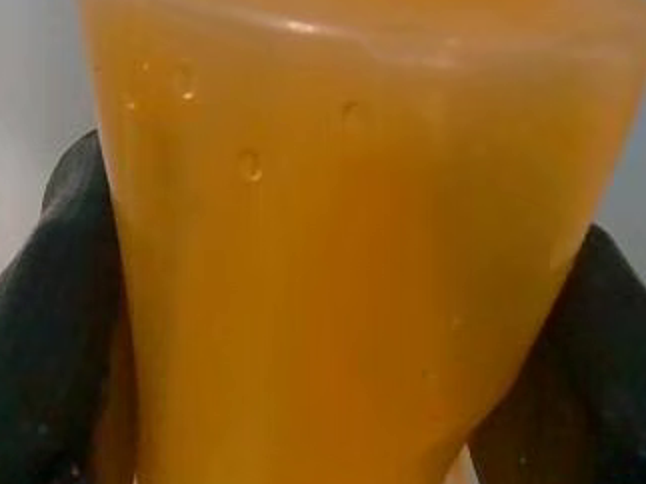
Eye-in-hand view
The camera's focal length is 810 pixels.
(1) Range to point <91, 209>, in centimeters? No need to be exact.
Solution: Point <91, 209> sits about 7 centimeters away.
